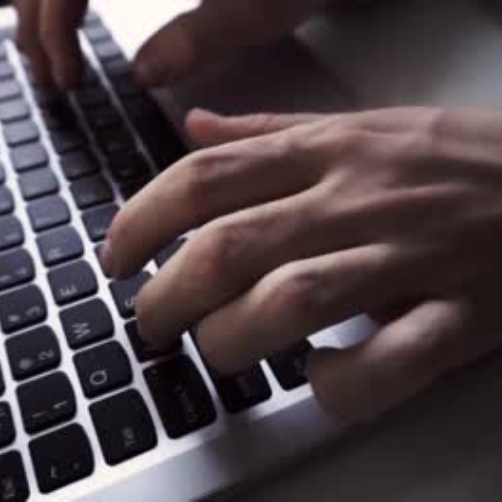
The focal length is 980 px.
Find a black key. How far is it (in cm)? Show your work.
Position in the image: (179, 396)
Edges: (164, 362), (194, 428)
Span in the image = √((194 − 164)² + (428 − 362)²) = 72 px
Real span ≈ 2.5 cm
Depth = focal length × real span ÷ span in the image = 980 × 2.5 ÷ 72 = 34.0 cm
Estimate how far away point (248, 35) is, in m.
0.455
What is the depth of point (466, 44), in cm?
46.2
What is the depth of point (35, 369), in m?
0.347
